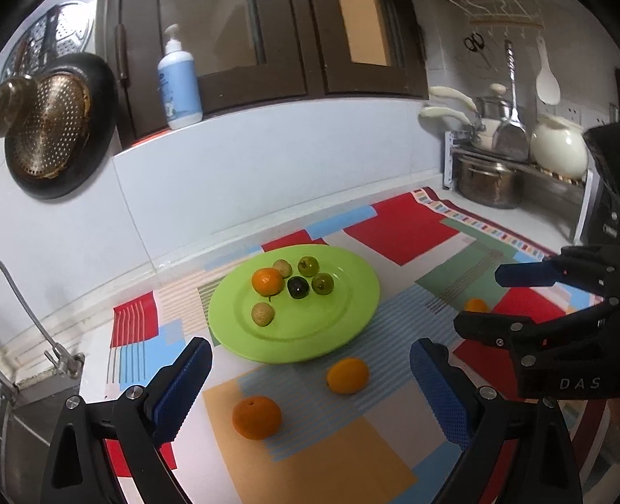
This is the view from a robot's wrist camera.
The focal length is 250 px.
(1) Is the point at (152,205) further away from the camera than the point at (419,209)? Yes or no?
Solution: No.
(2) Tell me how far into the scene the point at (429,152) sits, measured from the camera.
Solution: 570 mm.
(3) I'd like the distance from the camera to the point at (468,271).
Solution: 318 mm.
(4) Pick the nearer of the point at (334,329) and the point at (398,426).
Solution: The point at (398,426).
